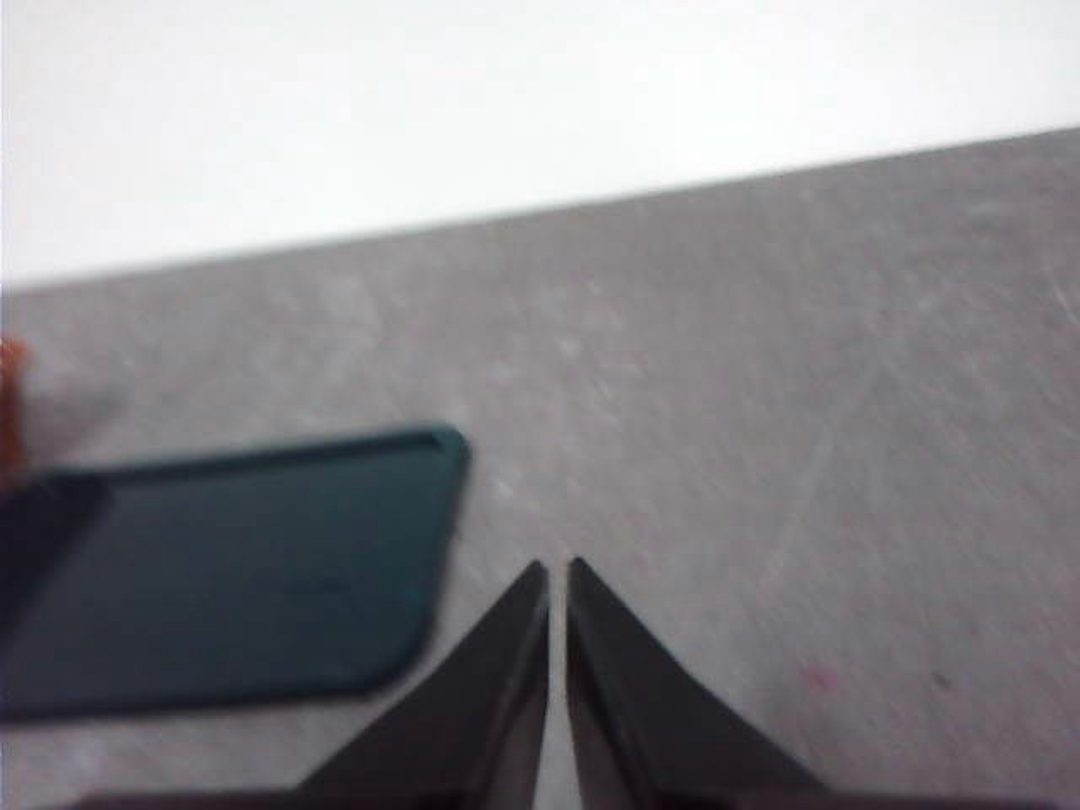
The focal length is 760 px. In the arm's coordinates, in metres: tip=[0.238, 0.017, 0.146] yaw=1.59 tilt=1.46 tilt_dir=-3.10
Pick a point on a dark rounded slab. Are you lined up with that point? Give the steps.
Dark rounded slab: at (220, 564)
Spot straight below the gripper: below the image
Error right in the image: about -0.179 m
Error up in the image: about 0.178 m
Image right, in the arm's axes = (cos(yaw), sin(yaw)) = (cos(1.59), sin(1.59)) = (-0.019, 1.000)
Image up, in the arm's axes = (-sin(yaw), cos(yaw)) = (-1.000, -0.019)
Move = error right * image right + error up * image up = -0.179 * (-0.019, 1.000) + 0.178 * (-1.000, -0.019) = (-0.175, -0.182) m
Goal = tip + move = (0.238, 0.017) + (-0.175, -0.182) = (0.063, -0.165) m
Length of the move = sqrt((-0.175)^2 + (-0.182)^2) = 0.252 m
Lined up (within 0.02 m)? 0.252 >= 0.02, so no
